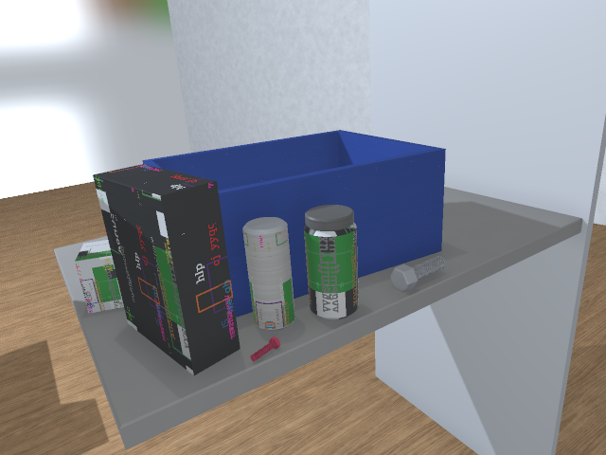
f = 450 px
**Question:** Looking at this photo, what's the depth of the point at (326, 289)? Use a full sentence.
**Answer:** In this image, the depth of the point at (326, 289) is roughly 55.3 cm.

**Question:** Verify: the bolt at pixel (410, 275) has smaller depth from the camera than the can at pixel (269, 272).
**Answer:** Nope

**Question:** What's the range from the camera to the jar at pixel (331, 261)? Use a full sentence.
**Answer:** The photo places the jar at pixel (331, 261) at a depth of 53.8 cm.

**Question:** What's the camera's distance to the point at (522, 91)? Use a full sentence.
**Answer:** The z-distance from the camera to the point at (522, 91) is 87.5 cm.

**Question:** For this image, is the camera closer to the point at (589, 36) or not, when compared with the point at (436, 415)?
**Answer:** Yep

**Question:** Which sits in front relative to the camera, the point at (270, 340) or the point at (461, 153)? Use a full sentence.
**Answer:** Measured from the camera, the closer of the point at (270, 340) and the point at (461, 153) is the point at (270, 340).

